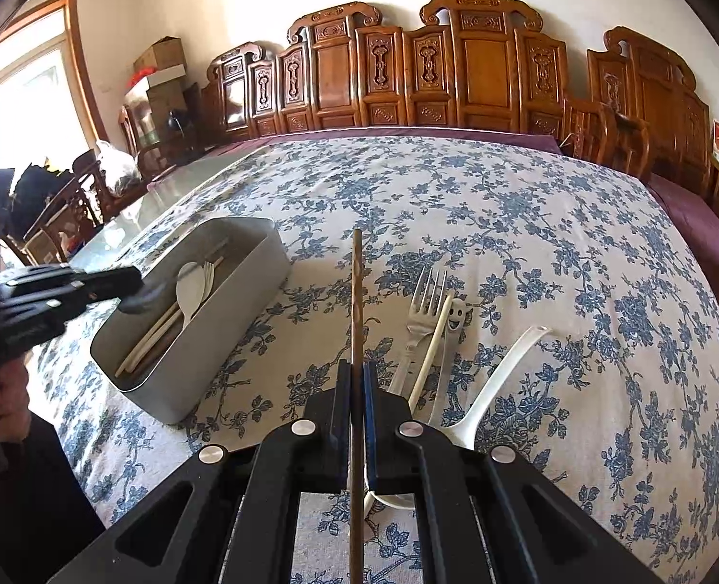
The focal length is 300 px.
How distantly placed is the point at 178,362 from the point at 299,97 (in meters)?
1.528

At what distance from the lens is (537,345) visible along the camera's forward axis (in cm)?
19.0

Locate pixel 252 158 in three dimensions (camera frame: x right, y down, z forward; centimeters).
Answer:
(-27.5, -34.8, 67.6)

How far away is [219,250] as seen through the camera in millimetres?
327

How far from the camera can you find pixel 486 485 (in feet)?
0.198

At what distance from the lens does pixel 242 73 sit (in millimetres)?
1300

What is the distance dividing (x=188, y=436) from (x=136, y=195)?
1941 millimetres

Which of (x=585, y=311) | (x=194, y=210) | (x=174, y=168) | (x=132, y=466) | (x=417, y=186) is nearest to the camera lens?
(x=132, y=466)

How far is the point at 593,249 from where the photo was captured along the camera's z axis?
10.00 inches

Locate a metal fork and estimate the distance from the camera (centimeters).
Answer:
(423, 304), 23.6 centimeters

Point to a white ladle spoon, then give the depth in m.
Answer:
[497, 377], 0.160 m

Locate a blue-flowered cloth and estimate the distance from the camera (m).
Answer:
[502,204], 0.337 m

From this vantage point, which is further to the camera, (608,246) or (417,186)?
(417,186)

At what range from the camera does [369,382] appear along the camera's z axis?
0.104 metres

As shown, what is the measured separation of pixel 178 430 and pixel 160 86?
2.163m

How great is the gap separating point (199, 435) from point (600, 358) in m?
0.309

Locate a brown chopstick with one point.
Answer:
[357,285]

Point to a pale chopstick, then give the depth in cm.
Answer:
(433, 349), 19.9 cm

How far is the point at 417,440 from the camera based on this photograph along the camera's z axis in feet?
0.244

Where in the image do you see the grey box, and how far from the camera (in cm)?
(243,309), 23.6 cm

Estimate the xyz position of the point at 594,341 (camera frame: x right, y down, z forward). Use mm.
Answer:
(189, 39, 179)

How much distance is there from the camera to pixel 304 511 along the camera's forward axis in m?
0.134

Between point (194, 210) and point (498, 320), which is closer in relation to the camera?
point (498, 320)
